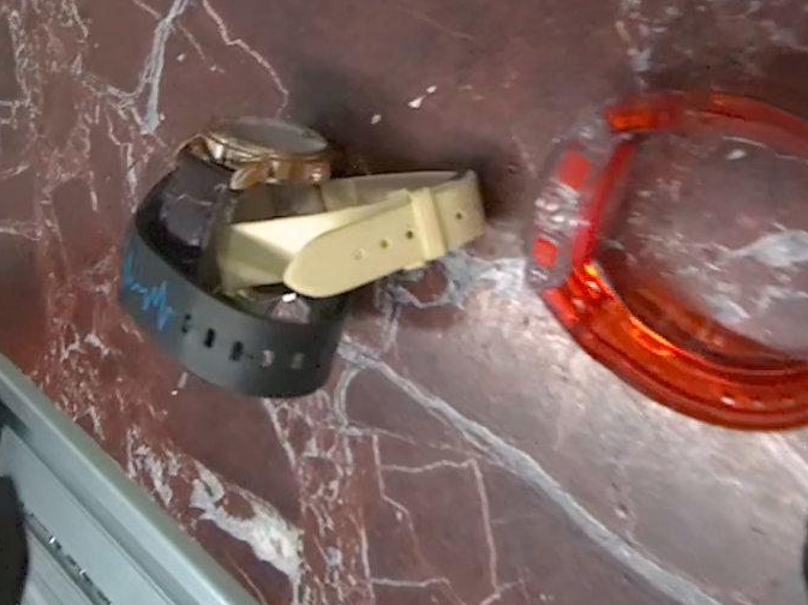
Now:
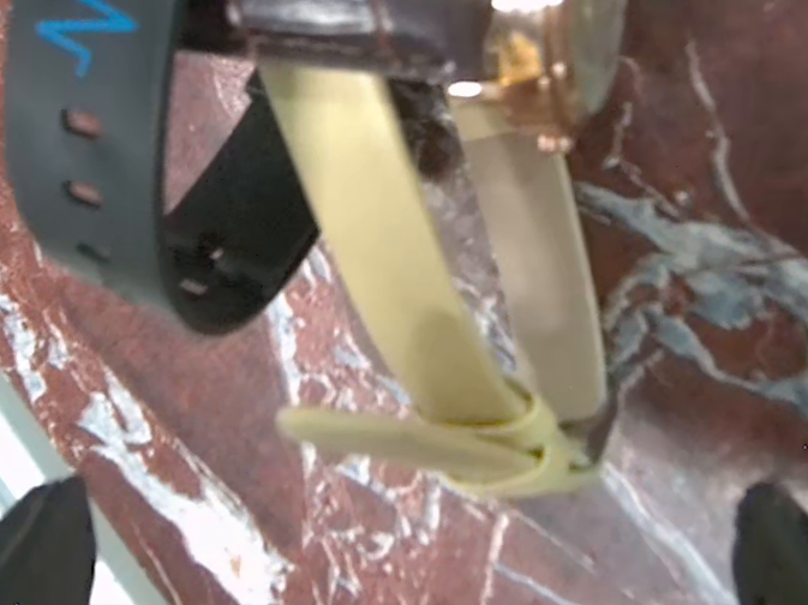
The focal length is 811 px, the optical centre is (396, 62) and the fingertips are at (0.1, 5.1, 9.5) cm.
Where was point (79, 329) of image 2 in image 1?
[179, 444]
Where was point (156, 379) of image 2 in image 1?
[219, 453]
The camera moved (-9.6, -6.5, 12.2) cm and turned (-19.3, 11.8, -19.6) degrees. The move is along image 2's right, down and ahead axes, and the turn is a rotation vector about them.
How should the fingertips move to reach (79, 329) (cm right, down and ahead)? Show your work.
Same point in image 1: (179, 444)
Lens distortion: small, but non-square pixels can throw off triangulation
Depth by eye ≈ 16.8 cm
Right of the camera ≈ -6.6 cm
Down from the camera ≈ 5.2 cm
From the fingertips = (right, down, depth) - fingertips = (-6.6, 5.2, 16.8) - (0.1, 5.1, 9.5) = (-6.7, 0.1, 7.3) cm
If I closed now, would that point be between the fingertips? no
